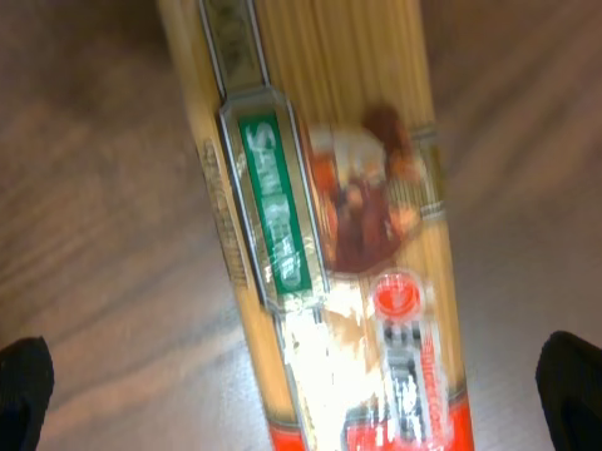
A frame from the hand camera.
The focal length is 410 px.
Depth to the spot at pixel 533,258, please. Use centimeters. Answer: 17.8
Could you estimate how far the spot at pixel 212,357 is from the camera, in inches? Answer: 7.4
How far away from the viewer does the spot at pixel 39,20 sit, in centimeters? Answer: 15.4
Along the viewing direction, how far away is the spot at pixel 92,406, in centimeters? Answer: 19.4
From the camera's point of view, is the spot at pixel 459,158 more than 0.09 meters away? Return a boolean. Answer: true
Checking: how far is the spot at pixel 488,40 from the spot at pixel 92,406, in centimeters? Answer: 23.8
